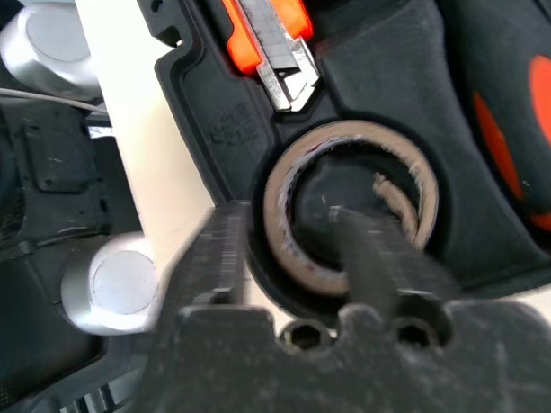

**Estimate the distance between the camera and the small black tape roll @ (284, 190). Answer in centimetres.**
10.8cm

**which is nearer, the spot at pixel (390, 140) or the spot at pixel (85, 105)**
the spot at pixel (390, 140)

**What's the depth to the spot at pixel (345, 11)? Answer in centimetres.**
10.9cm

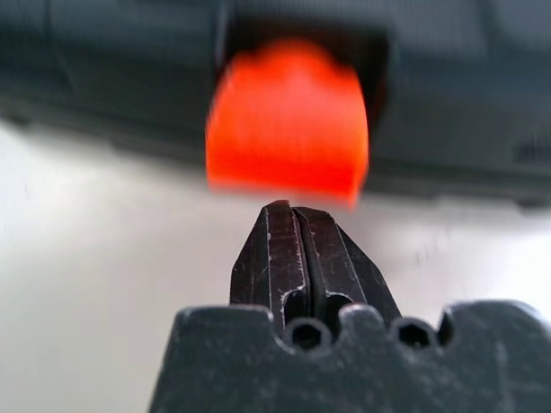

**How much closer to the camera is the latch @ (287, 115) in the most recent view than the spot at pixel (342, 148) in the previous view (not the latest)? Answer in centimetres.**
4.3cm

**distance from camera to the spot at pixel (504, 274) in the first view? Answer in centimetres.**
9.1cm

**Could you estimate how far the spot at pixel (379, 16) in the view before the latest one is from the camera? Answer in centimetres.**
10.2cm

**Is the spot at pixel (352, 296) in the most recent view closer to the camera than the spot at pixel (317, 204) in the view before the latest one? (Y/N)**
Y

